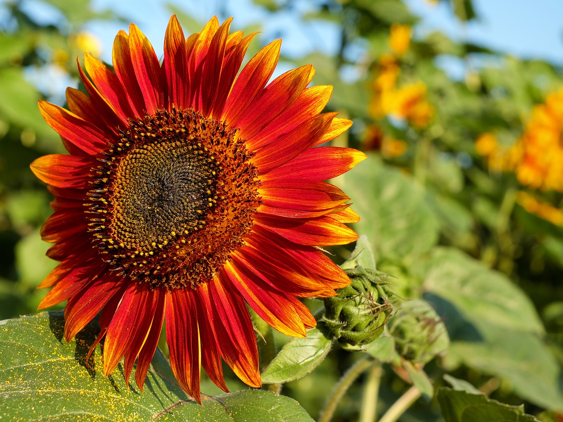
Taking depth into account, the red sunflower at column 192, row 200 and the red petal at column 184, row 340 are six centimetres apart.
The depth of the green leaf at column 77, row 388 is thirty-one centimetres.
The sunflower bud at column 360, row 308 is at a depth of thirty-two centimetres.
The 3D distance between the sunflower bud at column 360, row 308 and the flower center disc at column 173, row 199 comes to nine centimetres.
